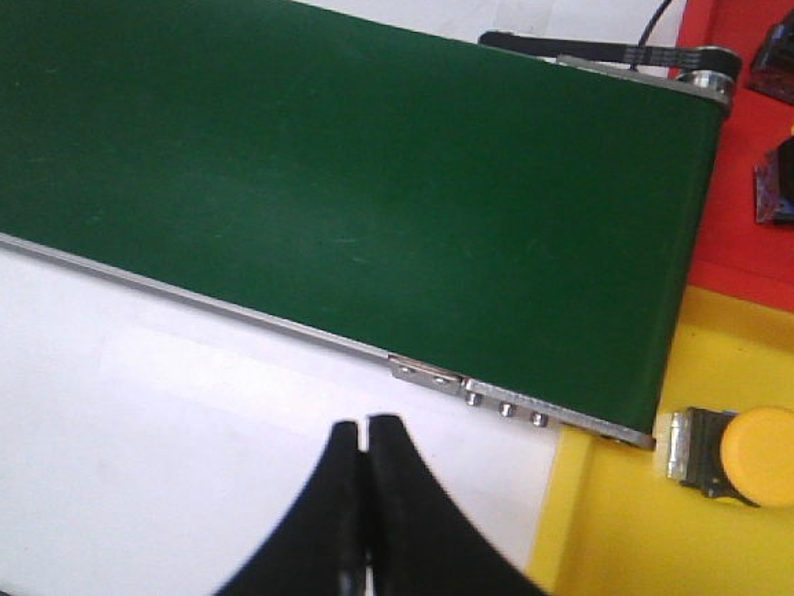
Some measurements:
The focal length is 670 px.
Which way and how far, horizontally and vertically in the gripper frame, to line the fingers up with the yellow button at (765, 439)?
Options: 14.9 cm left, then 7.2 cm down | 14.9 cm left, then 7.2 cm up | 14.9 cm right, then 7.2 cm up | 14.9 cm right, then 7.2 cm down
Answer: 14.9 cm right, then 7.2 cm down
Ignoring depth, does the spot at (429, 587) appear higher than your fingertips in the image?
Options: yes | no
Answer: no
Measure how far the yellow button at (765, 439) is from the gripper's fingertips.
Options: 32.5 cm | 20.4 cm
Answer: 20.4 cm
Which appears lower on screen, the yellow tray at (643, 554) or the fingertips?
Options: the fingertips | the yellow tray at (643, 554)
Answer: the yellow tray at (643, 554)
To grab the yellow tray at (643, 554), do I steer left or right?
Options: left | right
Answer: right
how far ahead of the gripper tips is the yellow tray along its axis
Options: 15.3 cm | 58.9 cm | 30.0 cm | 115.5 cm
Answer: 15.3 cm
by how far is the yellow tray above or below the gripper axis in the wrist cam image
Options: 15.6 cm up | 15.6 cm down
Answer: 15.6 cm down
